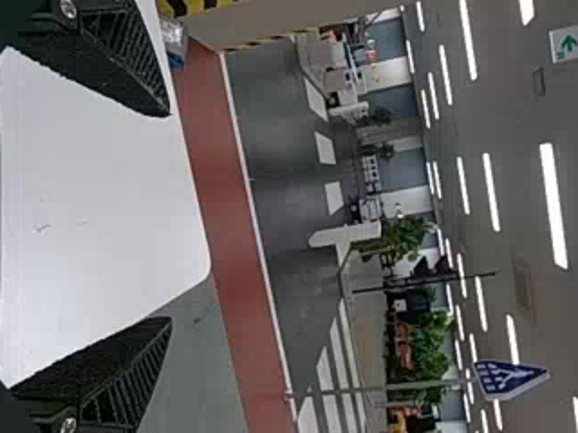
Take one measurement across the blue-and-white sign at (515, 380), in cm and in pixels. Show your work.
Actual size ≈ 45.8 cm
Edge pixels: (479, 380), (546, 380)
Apparent size = 546 - 479 = 67 px
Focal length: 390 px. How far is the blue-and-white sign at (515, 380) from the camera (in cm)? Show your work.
Depth = focal length × actual size / apparent size = 390 × 45.8 / 67 = 266.6 cm
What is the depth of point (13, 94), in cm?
37.6
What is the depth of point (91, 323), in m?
0.418
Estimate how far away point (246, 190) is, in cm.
320.3
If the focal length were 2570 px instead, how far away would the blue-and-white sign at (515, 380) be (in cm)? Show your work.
Depth = focal length × actual size / apparent size = 2570 × 45.8 / 67 = 1756.8 cm
